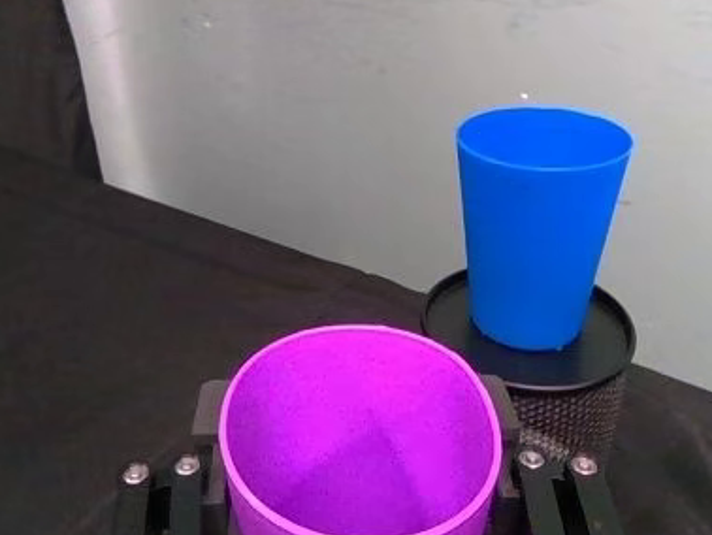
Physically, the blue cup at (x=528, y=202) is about 9 centimeters in length.
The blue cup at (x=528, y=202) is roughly 5 centimeters across.
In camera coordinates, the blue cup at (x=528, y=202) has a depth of 25 centimeters.
